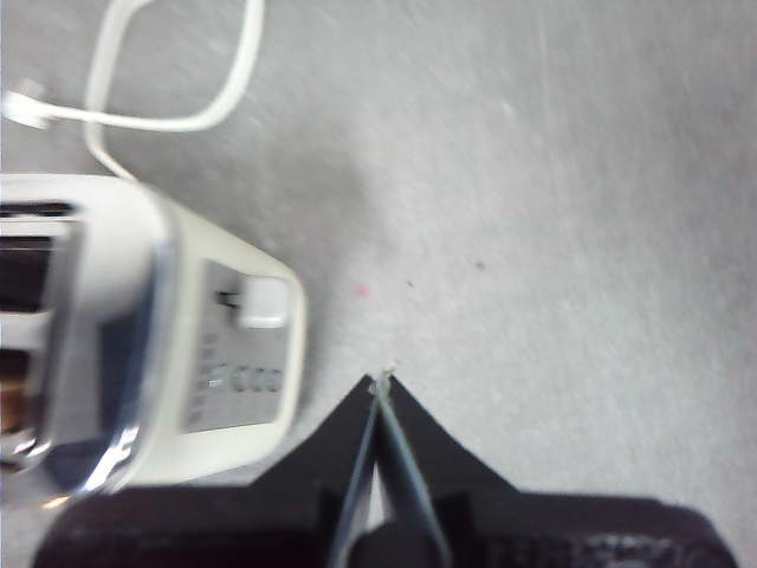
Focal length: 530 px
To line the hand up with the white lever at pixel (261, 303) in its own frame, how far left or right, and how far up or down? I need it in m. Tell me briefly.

Go 0.063 m to the left and 0.034 m down.

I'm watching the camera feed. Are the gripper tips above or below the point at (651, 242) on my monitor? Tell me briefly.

In the frame, the gripper tips are below the point at (651, 242).

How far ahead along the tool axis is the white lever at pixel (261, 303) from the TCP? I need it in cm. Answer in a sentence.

Along the tool axis, the white lever at pixel (261, 303) sits beyond the tool tip by 13.0 cm.

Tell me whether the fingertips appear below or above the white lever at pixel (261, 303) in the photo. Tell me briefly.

The fingertips appear below the white lever at pixel (261, 303) in the photo.

